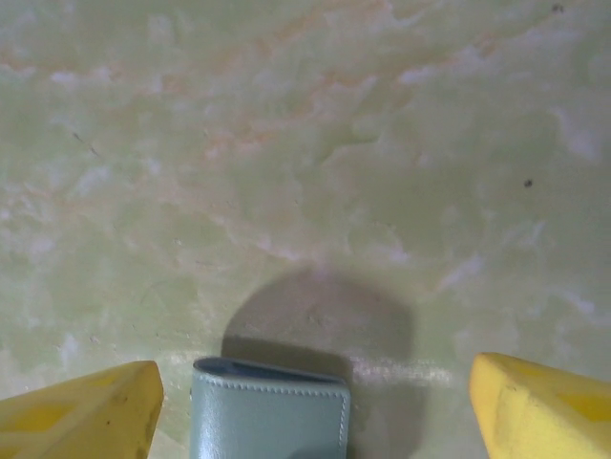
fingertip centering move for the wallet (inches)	left 1.0 and down 2.7
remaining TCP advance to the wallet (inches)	1.8
